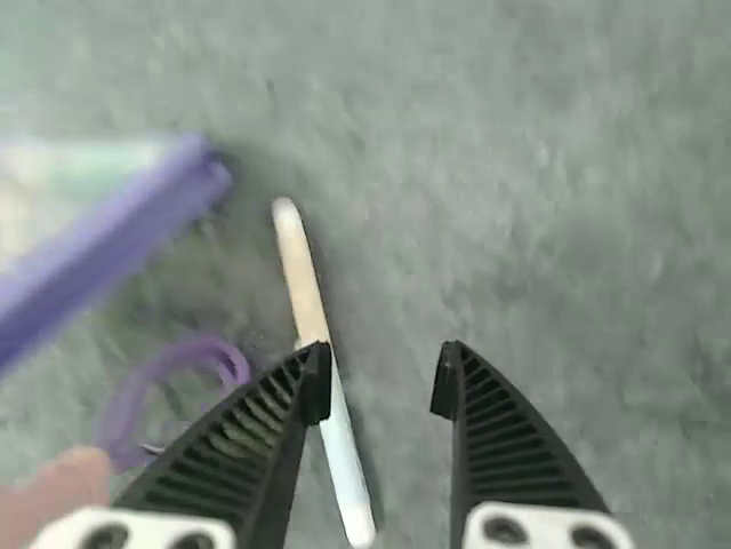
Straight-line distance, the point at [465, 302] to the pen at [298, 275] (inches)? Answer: approx 2.8 inches
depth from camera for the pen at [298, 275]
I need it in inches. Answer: Depth: 8.5 inches.
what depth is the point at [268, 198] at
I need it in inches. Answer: About 9.3 inches from the camera.
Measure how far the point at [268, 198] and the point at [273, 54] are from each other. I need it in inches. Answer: About 2.9 inches apart.
